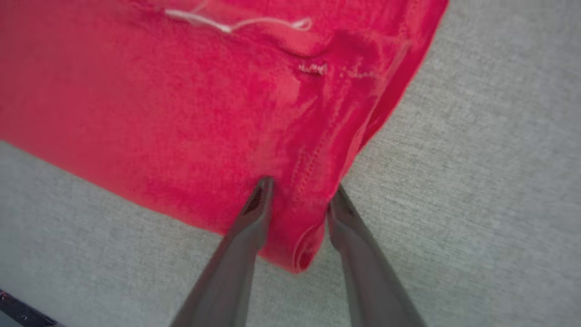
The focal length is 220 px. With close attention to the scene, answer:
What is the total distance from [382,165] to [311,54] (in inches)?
2.12

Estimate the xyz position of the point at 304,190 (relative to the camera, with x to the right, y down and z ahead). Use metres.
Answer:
(0.007, 0.011, 0.094)

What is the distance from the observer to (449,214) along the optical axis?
9.3 centimetres

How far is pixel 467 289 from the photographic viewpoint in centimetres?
9.6

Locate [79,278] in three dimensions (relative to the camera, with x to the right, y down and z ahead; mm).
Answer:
(-118, 65, 120)

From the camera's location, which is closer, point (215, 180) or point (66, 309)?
point (215, 180)

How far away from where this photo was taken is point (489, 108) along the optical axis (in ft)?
0.289

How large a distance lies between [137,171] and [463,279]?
0.515ft

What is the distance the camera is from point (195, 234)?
4.20 inches

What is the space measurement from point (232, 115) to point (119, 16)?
0.068 meters

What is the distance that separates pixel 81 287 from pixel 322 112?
16.3 cm

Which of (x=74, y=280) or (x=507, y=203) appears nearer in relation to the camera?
(x=507, y=203)

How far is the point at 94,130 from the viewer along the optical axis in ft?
0.344

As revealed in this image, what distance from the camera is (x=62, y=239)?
11.6 cm

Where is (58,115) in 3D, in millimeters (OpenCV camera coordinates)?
(-113, -23, 105)

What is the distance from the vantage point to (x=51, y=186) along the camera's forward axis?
11.2 cm

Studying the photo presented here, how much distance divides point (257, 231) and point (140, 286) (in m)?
0.086

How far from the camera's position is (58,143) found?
0.108 meters

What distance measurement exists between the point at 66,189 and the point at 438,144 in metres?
0.178

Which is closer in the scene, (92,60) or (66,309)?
(92,60)

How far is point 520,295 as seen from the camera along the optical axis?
0.094 meters
